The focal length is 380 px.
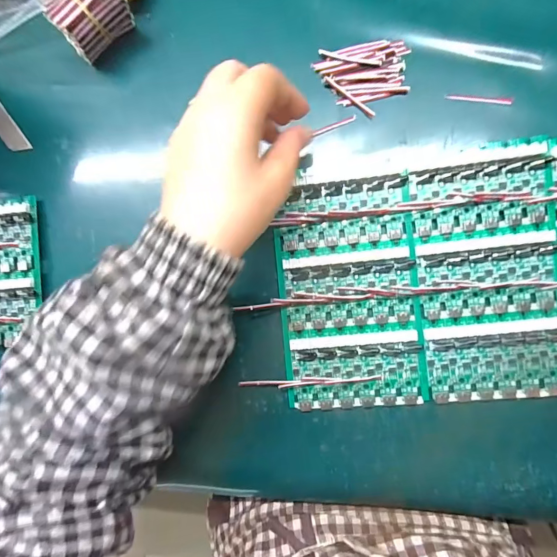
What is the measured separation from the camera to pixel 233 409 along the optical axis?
0.303m

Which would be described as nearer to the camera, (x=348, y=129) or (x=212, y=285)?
(x=212, y=285)

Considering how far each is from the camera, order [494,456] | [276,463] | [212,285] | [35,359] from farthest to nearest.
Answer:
[276,463] → [494,456] → [35,359] → [212,285]

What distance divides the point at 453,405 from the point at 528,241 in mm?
133

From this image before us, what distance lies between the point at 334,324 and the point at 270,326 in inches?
2.02

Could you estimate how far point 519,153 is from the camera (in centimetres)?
28.0

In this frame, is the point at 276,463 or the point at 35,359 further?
the point at 276,463

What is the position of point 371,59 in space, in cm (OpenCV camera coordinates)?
(7.1, -16.5, 30.0)

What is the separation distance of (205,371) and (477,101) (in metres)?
0.279

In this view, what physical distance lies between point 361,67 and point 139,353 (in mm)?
265

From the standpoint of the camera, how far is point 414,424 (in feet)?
0.919

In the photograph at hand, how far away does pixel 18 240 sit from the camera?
325mm

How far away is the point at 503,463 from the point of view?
0.882ft

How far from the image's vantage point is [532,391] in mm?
269

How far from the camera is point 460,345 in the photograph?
0.908ft

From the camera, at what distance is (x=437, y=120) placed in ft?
0.973

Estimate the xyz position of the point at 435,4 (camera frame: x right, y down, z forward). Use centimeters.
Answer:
(11.9, -20.5, 30.0)

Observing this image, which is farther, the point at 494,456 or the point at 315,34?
the point at 315,34

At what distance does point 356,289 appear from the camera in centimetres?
29.0

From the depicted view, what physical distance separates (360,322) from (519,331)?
11.4 centimetres

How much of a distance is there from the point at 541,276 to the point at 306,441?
21.7cm

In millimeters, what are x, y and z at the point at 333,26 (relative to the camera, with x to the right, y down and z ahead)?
(43, -195, 311)

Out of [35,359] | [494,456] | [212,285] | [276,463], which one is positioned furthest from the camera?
[276,463]
